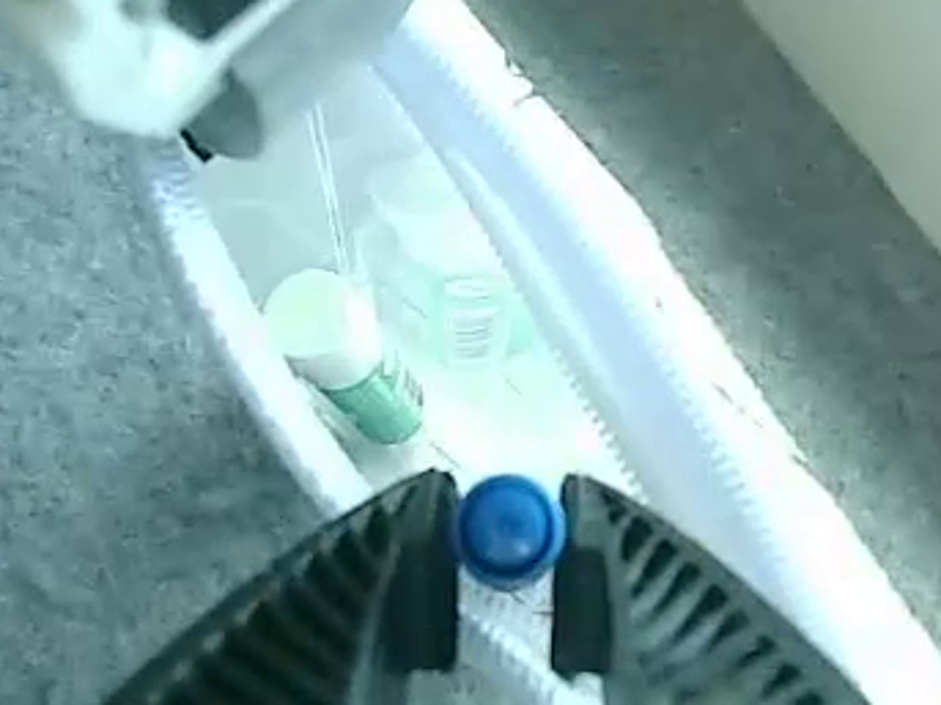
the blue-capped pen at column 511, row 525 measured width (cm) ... 1.1
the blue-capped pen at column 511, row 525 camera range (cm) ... 12.7
